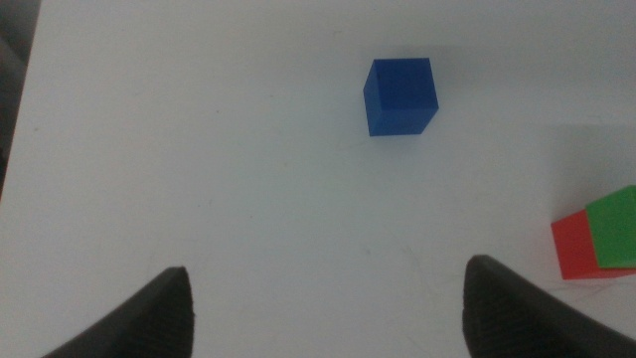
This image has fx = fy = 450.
Centering the tool tip on the blue cube near (400, 97) calls for a sideways translation of 0.067m right.
The off-center distance of the green cube near (610, 210) from the gripper centerline is 0.204m right.
